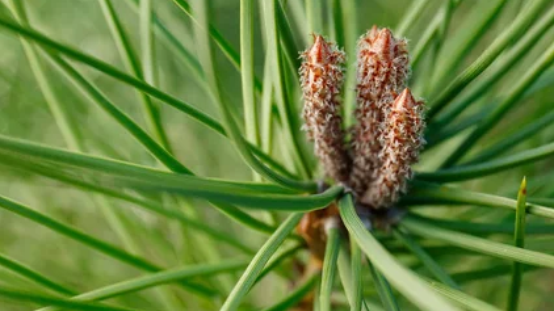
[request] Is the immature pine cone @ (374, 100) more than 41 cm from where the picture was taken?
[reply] No
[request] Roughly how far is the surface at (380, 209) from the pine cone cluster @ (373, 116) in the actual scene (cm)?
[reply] 2 cm
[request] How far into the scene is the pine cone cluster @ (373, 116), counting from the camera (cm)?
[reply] 17 cm
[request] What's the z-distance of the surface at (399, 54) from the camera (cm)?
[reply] 17 cm
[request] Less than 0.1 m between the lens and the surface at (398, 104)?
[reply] No
